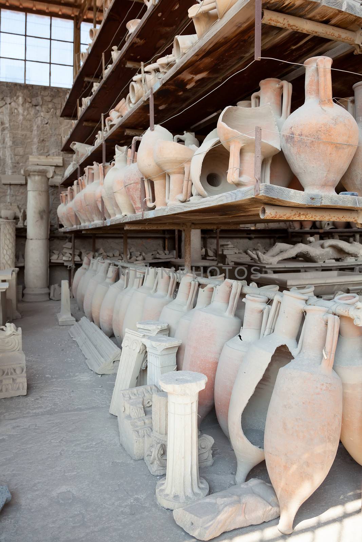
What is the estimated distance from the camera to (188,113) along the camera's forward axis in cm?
408

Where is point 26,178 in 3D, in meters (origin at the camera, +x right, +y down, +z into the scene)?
(-3.70, -2.22, 9.82)

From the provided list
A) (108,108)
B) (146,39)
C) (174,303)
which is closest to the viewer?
(174,303)

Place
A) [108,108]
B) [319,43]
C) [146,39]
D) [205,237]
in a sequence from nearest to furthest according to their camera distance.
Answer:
[319,43] → [146,39] → [108,108] → [205,237]

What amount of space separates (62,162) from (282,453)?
9710 millimetres

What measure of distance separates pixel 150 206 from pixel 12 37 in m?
10.0

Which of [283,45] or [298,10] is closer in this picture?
[298,10]

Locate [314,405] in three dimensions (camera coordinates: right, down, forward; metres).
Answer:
(0.58, 0.59, 1.78)

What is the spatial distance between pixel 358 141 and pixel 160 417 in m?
1.79

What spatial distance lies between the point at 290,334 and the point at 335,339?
0.28 m

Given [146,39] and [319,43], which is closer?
[319,43]

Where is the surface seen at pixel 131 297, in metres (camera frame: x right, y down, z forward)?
(-0.49, 0.26, 4.10)

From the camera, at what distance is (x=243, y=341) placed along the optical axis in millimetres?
2338

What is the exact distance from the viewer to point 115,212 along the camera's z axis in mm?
4711

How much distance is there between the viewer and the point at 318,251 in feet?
22.2

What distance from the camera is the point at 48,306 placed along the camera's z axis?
7.80 meters

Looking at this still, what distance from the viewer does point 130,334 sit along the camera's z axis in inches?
118

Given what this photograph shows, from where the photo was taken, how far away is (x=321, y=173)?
6.71 feet

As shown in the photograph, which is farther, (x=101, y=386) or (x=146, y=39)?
(x=146, y=39)

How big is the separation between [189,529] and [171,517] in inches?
6.4

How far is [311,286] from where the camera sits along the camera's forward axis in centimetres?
231

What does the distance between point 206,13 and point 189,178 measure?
1041 millimetres

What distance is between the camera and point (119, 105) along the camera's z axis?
4.94m
